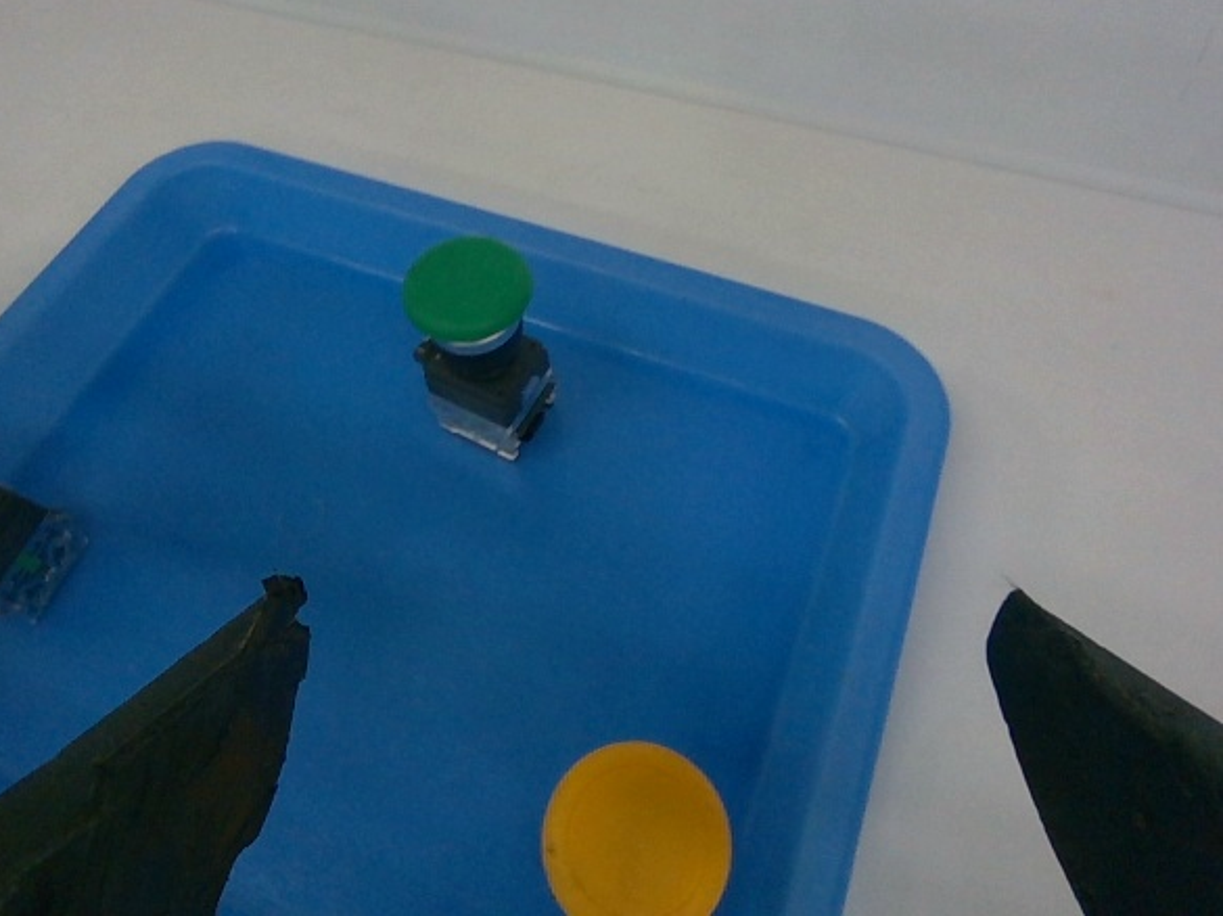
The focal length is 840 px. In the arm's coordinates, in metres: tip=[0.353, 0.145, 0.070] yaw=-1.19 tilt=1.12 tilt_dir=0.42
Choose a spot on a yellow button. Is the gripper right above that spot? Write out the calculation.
Yellow button: pixel (636, 829)
Going straight down, the gripper lands at: (643, 780)
Offset right in the image ≈ -0.001 m
Offset up in the image ≈ -0.009 m
Image right, in the arm's axes = (cos(yaw), sin(yaw)) = (cos(-1.19), sin(-1.19)) = (0.372, -0.928)
Image up, in the arm's axes = (-sin(yaw), cos(yaw)) = (0.928, 0.372)
Move = offset right × image right + offset up × image up = -0.001 × (0.372, -0.928) + (-0.009) × (0.928, 0.372) = (-0.009, -0.002) m
Goal = tip + move = (0.353, 0.145) + (-0.009, -0.002) = (0.344, 0.143) m
Distance to move = √((-0.009)² + (-0.002)²) = 0.009 m
Lined up (within 0.02 m)? 0.009 < 0.02, so yes
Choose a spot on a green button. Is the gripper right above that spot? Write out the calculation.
Green button: pixel (467, 289)
Going straight down, the gripper lands at: (643, 780)
Offset right in the image ≈ -0.049 m
Offset up in the image ≈ 0.134 m
Image right, in the arm's axes = (cos(yaw), sin(yaw)) = (cos(-1.19), sin(-1.19)) = (0.372, -0.928)
Image up, in the arm's axes = (-sin(yaw), cos(yaw)) = (0.928, 0.372)
Move = offset right × image right + offset up × image up = -0.049 × (0.372, -0.928) + 0.134 × (0.928, 0.372) = (0.106, 0.095) m
Goal = tip + move = (0.353, 0.145) + (0.106, 0.095) = (0.459, 0.240) m
Distance to move = √(0.106² + 0.095²) = 0.142 m
Lined up (within 0.02 m)? 0.142 ≥ 0.02, so no
